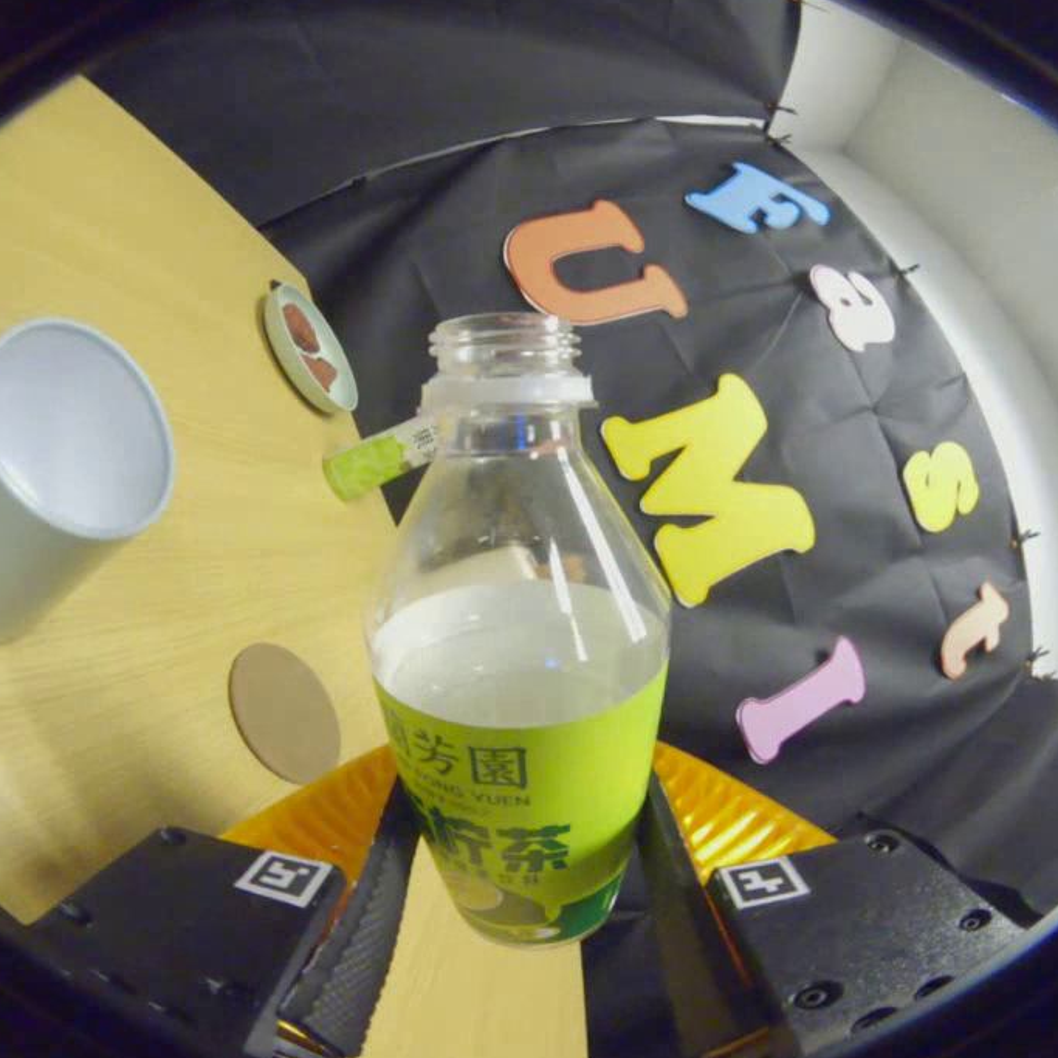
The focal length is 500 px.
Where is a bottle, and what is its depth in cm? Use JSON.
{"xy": [521, 629], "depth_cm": 8.5}
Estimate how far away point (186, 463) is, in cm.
27.9
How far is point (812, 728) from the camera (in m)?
0.762
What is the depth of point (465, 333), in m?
0.088
